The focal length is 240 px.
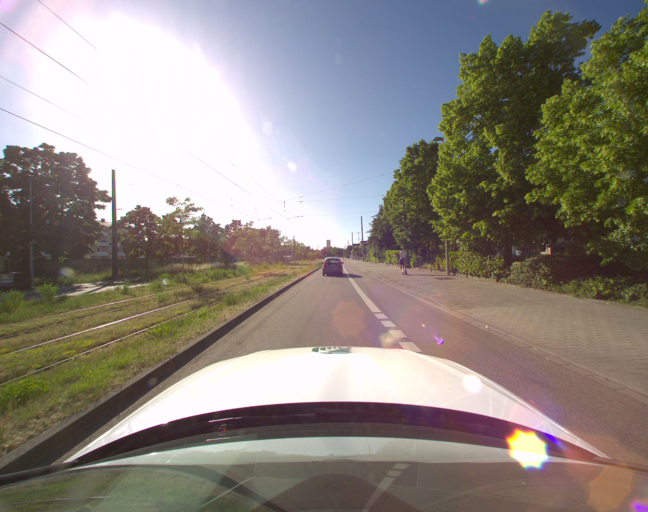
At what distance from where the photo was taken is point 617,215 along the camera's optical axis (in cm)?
550

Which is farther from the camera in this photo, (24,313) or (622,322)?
(24,313)

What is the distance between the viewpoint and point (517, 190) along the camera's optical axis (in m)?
9.08

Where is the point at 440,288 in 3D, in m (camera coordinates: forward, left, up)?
(9.84, -4.54, -1.34)

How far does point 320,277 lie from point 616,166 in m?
15.1

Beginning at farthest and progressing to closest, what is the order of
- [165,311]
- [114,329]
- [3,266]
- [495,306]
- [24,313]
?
[3,266], [24,313], [165,311], [495,306], [114,329]

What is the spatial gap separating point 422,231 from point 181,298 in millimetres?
16209

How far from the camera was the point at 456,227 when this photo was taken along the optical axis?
11.9 m

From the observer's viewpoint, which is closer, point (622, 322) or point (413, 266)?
point (622, 322)

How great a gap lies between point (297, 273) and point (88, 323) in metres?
14.4

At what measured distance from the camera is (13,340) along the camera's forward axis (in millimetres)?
5134

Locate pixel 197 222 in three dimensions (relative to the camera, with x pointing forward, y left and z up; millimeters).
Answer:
(18145, 9829, 2369)

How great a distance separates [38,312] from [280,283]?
862cm

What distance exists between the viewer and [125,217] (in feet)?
105

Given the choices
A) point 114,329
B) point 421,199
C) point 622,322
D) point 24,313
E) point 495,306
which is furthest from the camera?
point 421,199

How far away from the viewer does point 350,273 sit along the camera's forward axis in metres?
21.6

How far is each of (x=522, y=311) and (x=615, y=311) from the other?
1773 mm

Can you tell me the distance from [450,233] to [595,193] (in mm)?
7642

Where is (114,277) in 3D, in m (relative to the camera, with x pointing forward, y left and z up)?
(26.38, 23.23, -2.50)

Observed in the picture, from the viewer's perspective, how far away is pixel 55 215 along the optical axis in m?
21.5

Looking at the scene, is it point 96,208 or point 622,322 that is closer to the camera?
point 622,322

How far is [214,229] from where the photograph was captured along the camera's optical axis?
48.7 m

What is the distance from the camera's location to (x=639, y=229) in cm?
569
